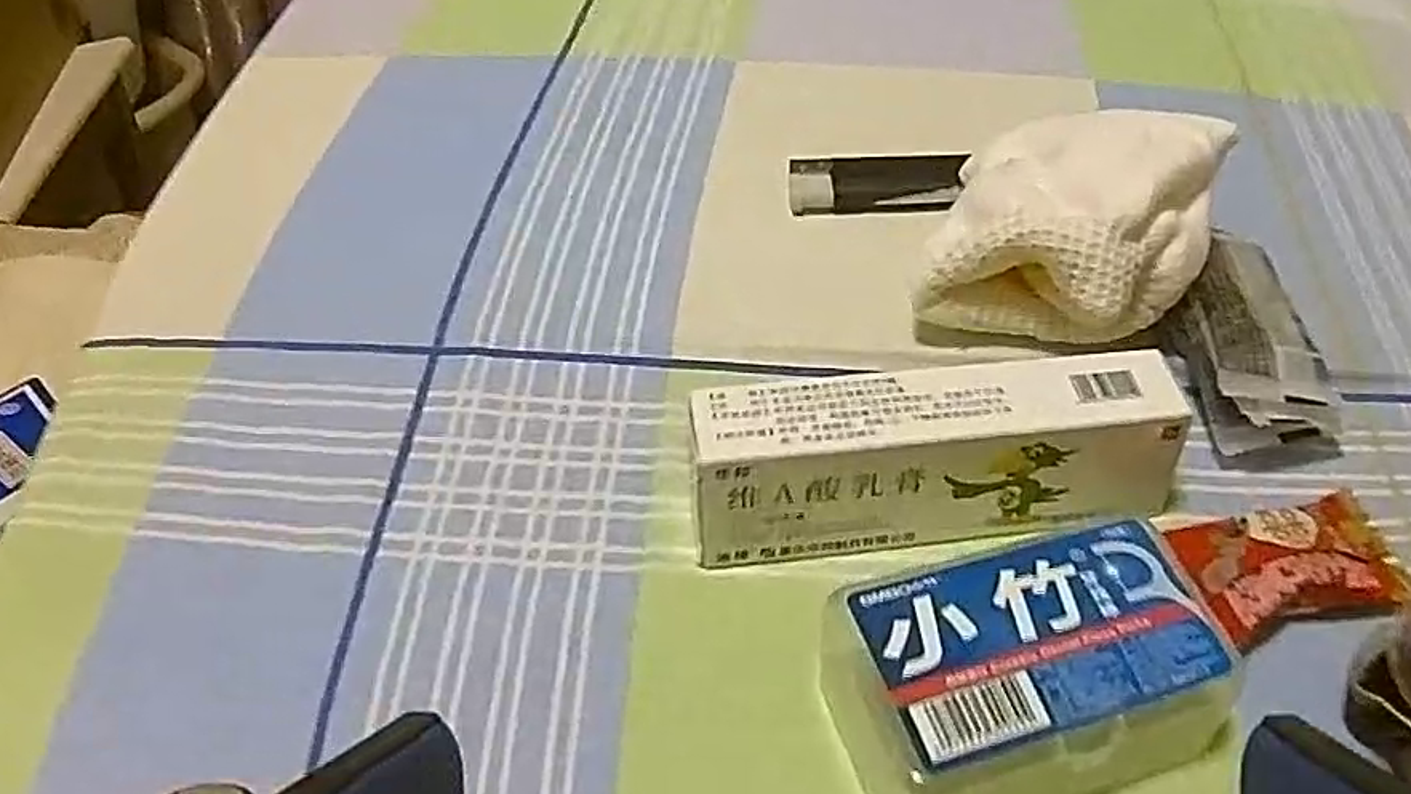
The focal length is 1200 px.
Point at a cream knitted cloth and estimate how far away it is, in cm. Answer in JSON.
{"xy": [1077, 223], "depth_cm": 33.1}
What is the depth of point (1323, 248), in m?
0.414
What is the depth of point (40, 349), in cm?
70.8
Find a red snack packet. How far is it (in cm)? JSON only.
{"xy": [1264, 569], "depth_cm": 29.4}
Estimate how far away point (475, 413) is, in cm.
33.4
